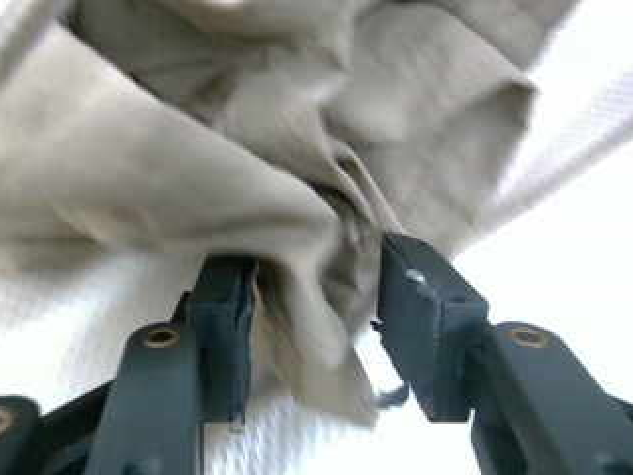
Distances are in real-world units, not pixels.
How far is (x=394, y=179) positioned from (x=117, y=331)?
0.098 m

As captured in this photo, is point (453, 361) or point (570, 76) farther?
point (570, 76)

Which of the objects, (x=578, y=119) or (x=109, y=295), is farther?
(x=578, y=119)

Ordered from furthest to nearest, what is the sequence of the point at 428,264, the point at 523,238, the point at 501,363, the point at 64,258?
the point at 523,238, the point at 64,258, the point at 428,264, the point at 501,363

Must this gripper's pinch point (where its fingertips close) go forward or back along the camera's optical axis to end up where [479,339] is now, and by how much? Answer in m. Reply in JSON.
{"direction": "back", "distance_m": 0.039}

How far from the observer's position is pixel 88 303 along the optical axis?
12.0cm

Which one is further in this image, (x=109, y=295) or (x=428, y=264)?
(x=109, y=295)

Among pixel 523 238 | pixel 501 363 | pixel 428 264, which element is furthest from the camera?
pixel 523 238

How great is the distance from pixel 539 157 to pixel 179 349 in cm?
16.6

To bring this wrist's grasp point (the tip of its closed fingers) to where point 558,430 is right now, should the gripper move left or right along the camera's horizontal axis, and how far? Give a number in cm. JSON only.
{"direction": "right", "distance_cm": 2.8}

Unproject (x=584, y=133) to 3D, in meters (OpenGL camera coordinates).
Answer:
(0.112, 0.044, -0.188)

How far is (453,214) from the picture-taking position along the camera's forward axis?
0.152 metres

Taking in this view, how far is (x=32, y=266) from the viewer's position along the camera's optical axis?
4.62 inches

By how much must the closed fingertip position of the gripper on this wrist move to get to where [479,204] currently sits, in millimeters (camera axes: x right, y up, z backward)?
(56, 19, -42)

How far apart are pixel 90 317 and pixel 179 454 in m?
0.087

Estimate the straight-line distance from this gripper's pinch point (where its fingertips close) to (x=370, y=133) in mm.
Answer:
46

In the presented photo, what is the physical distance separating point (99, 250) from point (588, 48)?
22.5 centimetres

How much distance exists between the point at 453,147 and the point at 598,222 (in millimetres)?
65

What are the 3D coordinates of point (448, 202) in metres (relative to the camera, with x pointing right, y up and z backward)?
(0.045, 0.012, -0.152)

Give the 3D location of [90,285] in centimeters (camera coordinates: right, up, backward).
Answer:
(-6.7, -1.4, -12.2)

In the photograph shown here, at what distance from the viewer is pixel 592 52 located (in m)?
0.205

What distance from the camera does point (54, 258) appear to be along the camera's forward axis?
0.118 metres

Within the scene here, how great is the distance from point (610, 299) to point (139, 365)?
15.8 centimetres

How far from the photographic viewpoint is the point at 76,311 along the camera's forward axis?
0.389ft

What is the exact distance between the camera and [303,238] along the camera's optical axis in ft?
0.292

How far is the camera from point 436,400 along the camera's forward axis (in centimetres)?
7.6

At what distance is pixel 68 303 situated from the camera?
0.391 ft
